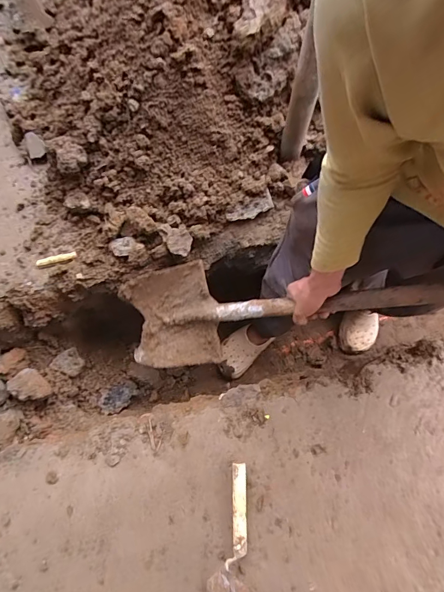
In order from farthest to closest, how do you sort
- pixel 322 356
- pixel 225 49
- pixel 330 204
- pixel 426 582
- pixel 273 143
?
pixel 322 356, pixel 273 143, pixel 225 49, pixel 426 582, pixel 330 204

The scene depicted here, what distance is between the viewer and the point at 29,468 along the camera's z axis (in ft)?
2.402

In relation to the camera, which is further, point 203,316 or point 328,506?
point 203,316

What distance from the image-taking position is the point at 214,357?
0.857 metres

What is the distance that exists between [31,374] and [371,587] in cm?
85.4

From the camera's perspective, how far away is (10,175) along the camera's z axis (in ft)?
2.941

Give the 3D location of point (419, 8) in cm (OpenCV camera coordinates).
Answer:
(8.3, -12.1, 17.9)

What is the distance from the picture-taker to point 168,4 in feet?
2.382

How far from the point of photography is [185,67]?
75.5 cm

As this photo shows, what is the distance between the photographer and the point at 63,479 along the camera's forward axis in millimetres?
712

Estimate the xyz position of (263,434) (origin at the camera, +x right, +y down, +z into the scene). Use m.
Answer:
(0.083, 0.289, 0.745)

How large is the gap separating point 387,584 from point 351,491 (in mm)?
165

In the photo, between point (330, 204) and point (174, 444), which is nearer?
point (330, 204)

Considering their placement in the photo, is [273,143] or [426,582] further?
[273,143]

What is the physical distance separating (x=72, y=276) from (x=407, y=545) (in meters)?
0.866

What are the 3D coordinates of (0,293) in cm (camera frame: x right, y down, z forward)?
(-51.4, -0.1, 83.3)

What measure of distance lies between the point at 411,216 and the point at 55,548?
839 mm

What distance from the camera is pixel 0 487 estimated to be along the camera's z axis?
711mm

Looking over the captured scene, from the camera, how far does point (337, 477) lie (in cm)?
70.9

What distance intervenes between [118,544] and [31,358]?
525 millimetres

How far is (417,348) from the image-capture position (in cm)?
86.1

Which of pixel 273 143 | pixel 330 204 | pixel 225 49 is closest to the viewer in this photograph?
pixel 330 204

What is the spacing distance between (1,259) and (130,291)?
304mm
